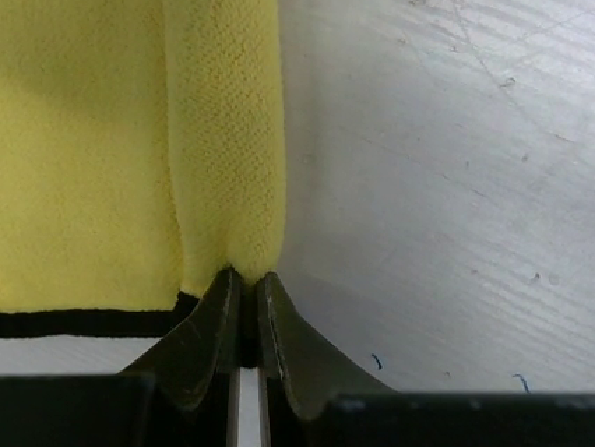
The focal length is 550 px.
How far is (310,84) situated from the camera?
0.482ft

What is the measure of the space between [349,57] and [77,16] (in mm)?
73

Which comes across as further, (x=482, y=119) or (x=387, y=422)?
(x=482, y=119)

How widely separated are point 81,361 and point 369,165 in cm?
11.5

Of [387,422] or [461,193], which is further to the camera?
[461,193]

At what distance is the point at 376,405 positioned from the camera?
0.110ft

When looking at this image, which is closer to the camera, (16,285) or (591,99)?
(591,99)

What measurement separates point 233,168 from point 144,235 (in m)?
0.036

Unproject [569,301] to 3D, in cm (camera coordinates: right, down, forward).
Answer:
(7.1, 2.0, 15.0)

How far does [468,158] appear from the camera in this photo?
145 millimetres

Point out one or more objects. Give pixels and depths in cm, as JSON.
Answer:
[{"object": "yellow towel", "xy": [48, 113], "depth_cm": 14.8}]

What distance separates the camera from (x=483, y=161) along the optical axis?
0.145 m

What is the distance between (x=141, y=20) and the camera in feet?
0.448

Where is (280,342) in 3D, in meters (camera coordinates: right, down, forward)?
(-0.003, 0.021, 0.095)

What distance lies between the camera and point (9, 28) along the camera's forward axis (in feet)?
0.466

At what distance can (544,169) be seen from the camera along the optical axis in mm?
143

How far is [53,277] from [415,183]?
109 mm

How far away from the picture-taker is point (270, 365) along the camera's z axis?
8.7cm
